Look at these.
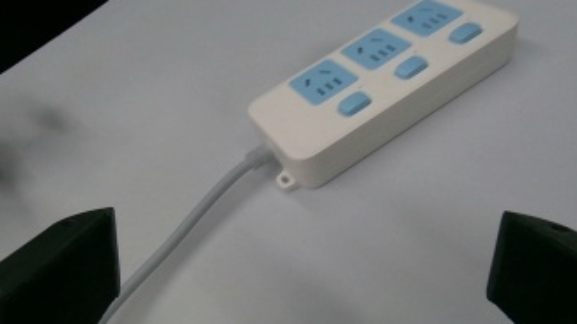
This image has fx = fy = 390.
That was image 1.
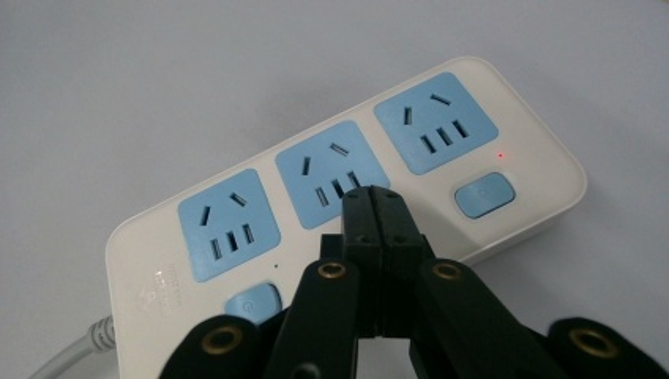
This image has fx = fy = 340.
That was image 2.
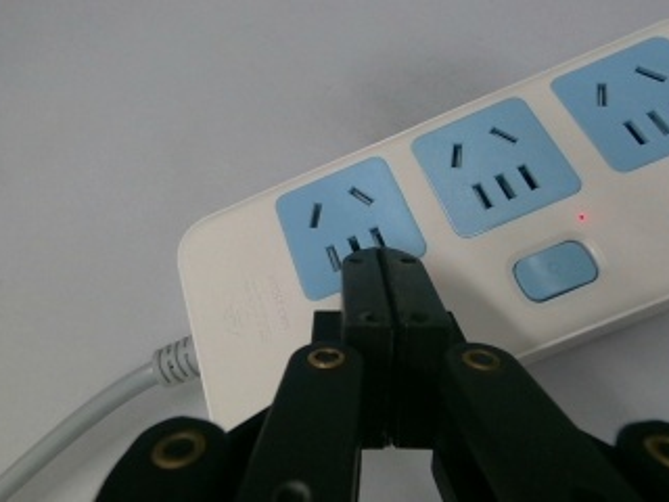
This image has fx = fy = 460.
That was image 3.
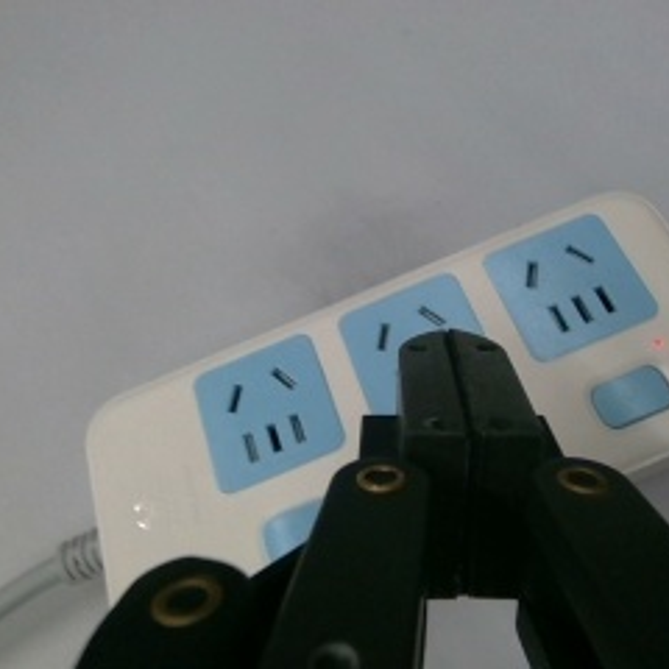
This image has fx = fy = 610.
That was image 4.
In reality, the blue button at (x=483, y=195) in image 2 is 0.011 m wide.
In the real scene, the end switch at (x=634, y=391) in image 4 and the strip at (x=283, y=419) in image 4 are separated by 0.086 m, point to point.
